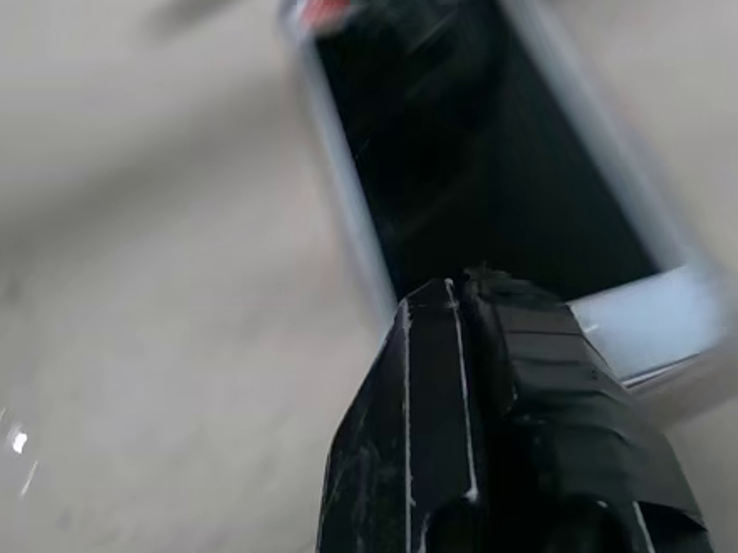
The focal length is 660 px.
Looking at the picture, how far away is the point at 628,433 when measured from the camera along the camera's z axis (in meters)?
0.06

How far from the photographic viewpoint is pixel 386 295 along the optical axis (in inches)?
4.96

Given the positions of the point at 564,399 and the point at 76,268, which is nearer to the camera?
the point at 564,399

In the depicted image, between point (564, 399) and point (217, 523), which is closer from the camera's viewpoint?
point (564, 399)

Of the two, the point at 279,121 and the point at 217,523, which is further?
the point at 279,121

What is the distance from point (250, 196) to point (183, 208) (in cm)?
1.6

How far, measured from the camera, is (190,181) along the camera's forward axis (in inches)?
5.98

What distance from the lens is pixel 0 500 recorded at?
128 mm

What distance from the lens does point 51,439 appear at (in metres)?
0.13

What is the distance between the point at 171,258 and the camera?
0.474 feet

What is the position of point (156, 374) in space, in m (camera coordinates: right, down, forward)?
(-0.042, 0.019, 0.134)

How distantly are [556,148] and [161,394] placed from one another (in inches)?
3.65

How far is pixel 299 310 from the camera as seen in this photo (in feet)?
0.44

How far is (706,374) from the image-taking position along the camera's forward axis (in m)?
0.12

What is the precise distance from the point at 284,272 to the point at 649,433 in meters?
0.09

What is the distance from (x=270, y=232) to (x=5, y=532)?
75mm

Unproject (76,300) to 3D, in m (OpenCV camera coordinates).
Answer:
(-0.063, 0.005, 0.144)
